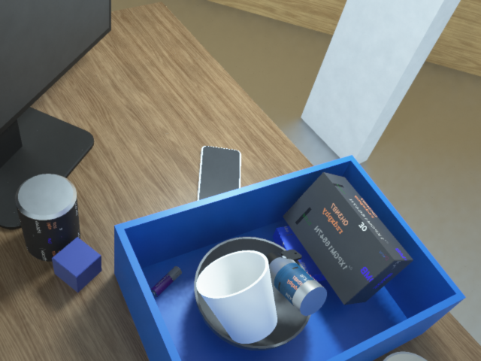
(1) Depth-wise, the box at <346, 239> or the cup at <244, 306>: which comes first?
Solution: The cup.
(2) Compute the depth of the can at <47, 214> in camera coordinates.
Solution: 61.6 centimetres.
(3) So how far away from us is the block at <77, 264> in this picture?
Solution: 65.3 centimetres.
